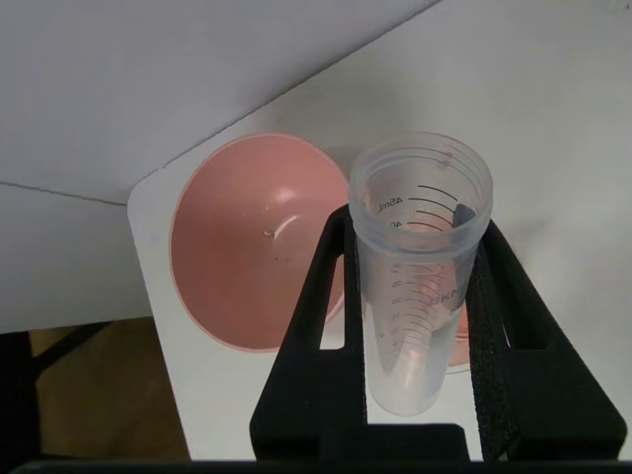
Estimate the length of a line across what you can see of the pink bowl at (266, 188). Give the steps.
Actual span: about 14.7 cm
Edges: (202, 329), (292, 136)
Apparent span = sqrt((292 - 202)^2 + (329 - 136)^2) = 213 px
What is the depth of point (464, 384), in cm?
31.0
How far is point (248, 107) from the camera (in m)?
0.380
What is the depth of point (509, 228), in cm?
30.9
